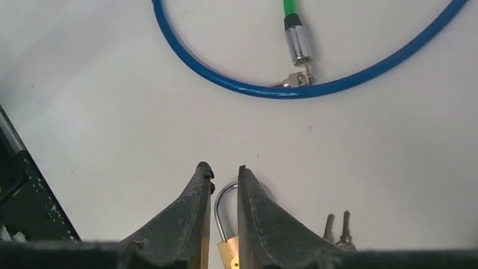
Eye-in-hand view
How far apart are the fingertips and the brass padlock?
[A] 312 mm
[B] 133 mm
[C] 204 mm
[D] 478 mm
=> [C] 204 mm
